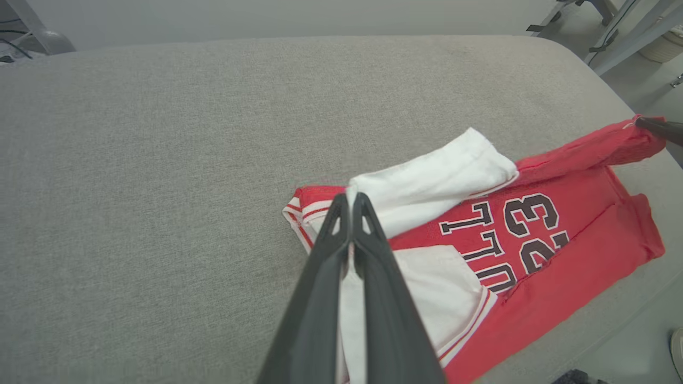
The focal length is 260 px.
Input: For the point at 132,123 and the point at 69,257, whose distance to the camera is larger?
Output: the point at 132,123
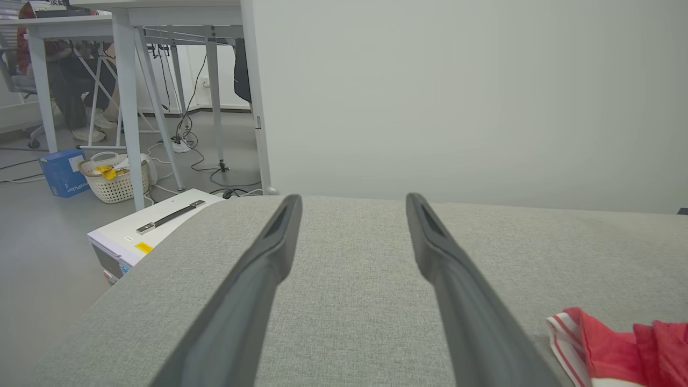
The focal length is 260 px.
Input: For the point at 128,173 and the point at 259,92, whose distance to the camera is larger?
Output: the point at 128,173
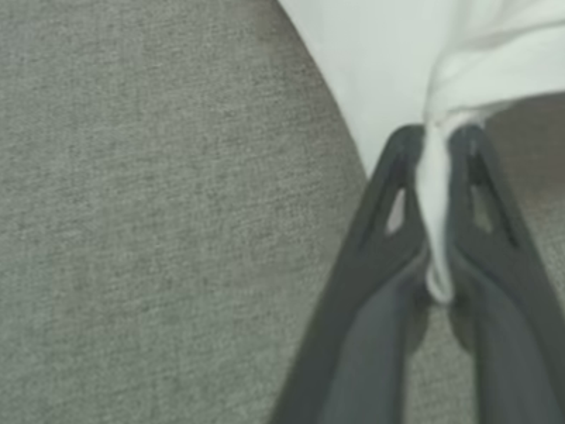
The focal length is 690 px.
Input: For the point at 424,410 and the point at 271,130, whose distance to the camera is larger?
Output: the point at 271,130
